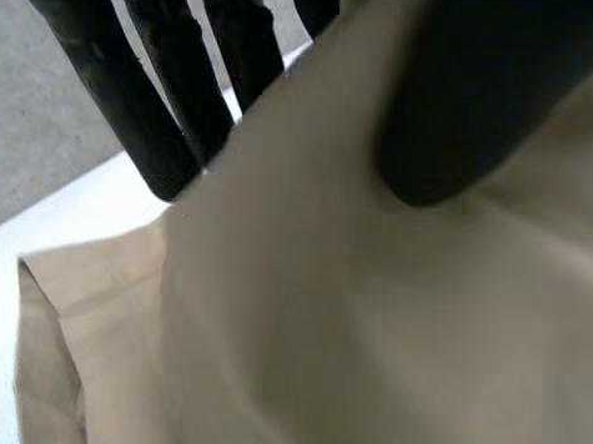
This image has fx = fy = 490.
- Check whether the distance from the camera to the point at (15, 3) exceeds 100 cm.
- no
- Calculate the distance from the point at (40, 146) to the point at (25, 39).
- 10.8 cm
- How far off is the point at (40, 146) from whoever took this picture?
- 51.3 cm
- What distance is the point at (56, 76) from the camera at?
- 51.0 cm
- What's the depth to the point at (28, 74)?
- 49.3 cm
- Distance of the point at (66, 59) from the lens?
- 51.1 cm
